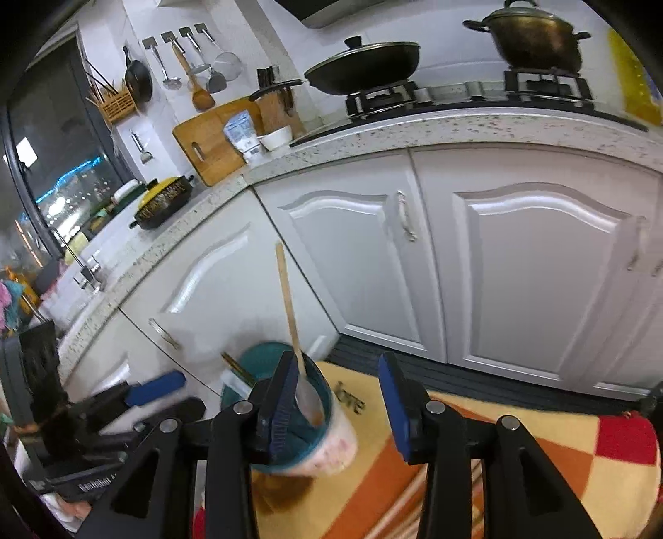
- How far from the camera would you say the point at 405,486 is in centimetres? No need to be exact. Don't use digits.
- Twenty-one centimetres.
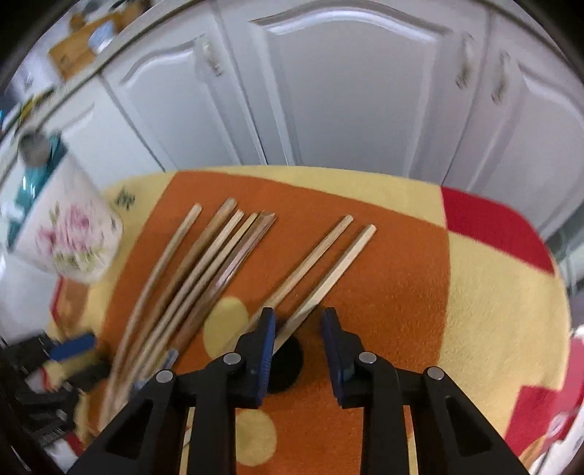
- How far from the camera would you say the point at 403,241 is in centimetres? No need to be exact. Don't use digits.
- Fourteen centimetres.
